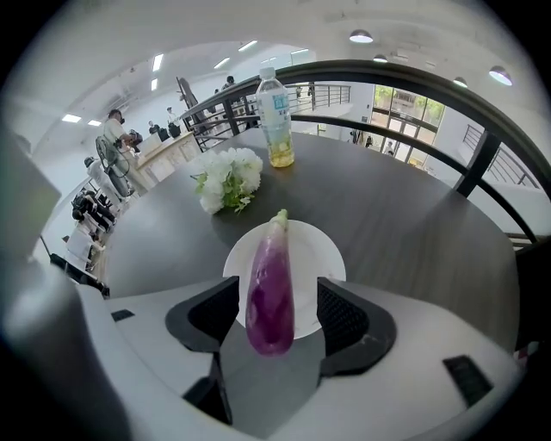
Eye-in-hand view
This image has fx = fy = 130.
how far away is the spot at pixel column 341, row 206 from the camera in this shot
(1) 0.225 metres (2) 0.396 metres
=> 1
The spot at pixel column 312, row 154 or the white plate near column 325, row 254: which one is nearer the camera?
(1) the white plate near column 325, row 254 (2) the spot at pixel column 312, row 154
=> 1
Estimate depth: the spot at pixel column 338, row 194.
(1) 0.244 metres (2) 0.487 metres
=> 1
Okay, the spot at pixel column 246, row 277 versus the spot at pixel column 182, row 158: which one's closer to the camera?
(1) the spot at pixel column 246, row 277 (2) the spot at pixel column 182, row 158
=> 1
From where this photo was taken, how far away is the spot at pixel column 160, row 161?
(1) 1.684 metres (2) 1.197 metres
=> 2
